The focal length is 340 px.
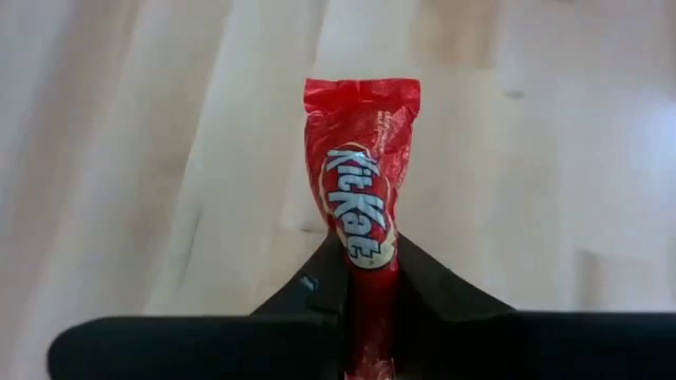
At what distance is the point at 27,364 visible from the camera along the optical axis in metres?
0.126

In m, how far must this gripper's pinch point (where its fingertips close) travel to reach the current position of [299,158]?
0.056

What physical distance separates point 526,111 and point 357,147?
116mm

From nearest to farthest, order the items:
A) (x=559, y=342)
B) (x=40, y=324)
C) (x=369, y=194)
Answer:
(x=559, y=342), (x=369, y=194), (x=40, y=324)

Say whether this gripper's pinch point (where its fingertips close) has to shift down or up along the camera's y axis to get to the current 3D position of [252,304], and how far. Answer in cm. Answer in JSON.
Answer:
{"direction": "down", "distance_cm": 2.7}

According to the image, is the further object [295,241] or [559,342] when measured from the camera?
[295,241]

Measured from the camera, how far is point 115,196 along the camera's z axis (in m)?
0.141

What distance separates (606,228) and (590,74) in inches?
2.94

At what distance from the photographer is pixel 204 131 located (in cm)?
14.8

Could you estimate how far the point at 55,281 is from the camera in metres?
0.133

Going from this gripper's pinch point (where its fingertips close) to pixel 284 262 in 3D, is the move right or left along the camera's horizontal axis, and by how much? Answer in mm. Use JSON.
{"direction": "left", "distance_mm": 31}

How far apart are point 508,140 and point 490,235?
0.146 feet

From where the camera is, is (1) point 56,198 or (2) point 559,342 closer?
(2) point 559,342

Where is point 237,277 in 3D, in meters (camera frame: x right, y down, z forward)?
(-0.039, 0.035, 0.136)

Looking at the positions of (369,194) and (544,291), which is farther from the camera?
(544,291)

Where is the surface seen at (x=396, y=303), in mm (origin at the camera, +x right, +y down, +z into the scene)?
(14, 27, 81)

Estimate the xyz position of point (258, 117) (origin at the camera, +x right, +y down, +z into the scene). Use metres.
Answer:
(-0.034, -0.031, 0.151)

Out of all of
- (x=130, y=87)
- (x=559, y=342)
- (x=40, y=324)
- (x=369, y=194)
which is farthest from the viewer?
(x=130, y=87)

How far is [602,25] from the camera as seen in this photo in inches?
6.73

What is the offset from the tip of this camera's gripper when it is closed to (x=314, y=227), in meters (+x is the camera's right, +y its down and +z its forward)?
(-0.019, -0.003, 0.033)

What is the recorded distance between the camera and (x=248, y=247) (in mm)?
139

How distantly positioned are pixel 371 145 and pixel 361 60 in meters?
0.091

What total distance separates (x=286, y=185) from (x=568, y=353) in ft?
0.392

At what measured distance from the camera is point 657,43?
0.170 meters

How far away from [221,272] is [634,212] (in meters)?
0.179

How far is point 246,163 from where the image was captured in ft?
0.480

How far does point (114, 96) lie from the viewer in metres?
0.150
